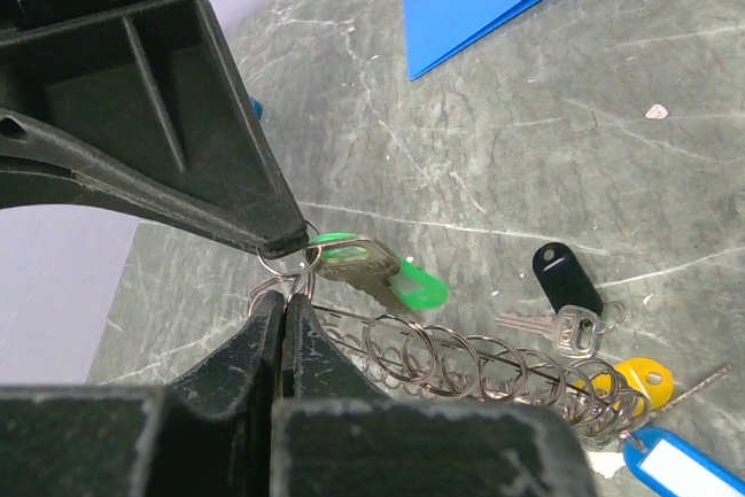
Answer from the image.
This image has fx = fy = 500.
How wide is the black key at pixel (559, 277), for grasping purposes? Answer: Close to 2.2 centimetres.
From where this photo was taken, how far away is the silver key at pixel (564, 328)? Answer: Its depth is about 24.2 centimetres.
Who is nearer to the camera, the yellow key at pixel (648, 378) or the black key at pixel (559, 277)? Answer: The yellow key is closer to the camera.
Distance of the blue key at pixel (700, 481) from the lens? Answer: About 17.6 centimetres.
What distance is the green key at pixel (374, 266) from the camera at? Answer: It's roughly 15.6 centimetres from the lens.
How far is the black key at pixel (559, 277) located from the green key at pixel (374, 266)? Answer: Straight line: 14.5 centimetres.
